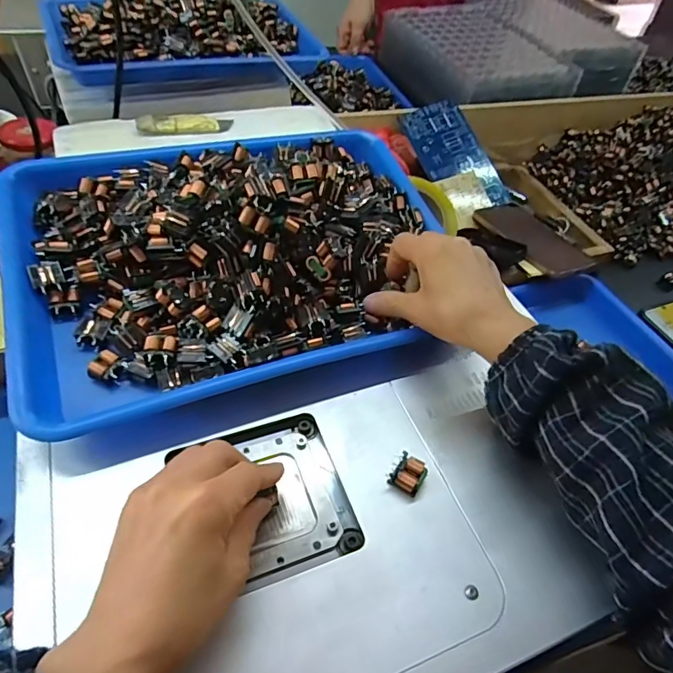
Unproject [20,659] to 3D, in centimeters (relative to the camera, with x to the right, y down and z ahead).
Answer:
(-13.9, 14.2, 21.0)

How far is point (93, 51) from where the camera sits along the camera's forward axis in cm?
60.5

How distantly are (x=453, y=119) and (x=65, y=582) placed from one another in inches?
29.26

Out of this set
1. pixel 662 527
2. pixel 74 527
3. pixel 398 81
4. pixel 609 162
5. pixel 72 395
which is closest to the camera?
pixel 662 527

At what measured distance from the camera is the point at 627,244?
27.67 inches

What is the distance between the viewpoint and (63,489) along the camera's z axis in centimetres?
28.1

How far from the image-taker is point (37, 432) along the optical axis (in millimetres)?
273

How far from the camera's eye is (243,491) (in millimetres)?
226

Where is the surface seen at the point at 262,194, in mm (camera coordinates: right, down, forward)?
(-52, -101, 350)

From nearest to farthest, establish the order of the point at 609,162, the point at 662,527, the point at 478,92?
the point at 662,527, the point at 609,162, the point at 478,92

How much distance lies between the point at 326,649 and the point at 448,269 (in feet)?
0.75

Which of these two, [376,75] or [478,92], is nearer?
[478,92]

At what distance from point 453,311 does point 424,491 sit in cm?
11.5

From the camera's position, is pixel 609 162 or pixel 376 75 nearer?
pixel 609 162

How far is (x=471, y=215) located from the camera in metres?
0.69

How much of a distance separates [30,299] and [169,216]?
11.0 centimetres

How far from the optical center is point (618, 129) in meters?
0.78

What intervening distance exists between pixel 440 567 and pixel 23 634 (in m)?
0.21

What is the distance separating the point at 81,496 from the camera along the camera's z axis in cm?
28.1

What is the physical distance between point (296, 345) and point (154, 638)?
187mm

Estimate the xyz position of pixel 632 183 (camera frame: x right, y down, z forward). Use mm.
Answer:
(457, -236, 739)

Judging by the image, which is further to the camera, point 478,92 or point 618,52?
point 618,52

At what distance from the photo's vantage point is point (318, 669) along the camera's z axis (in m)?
0.23
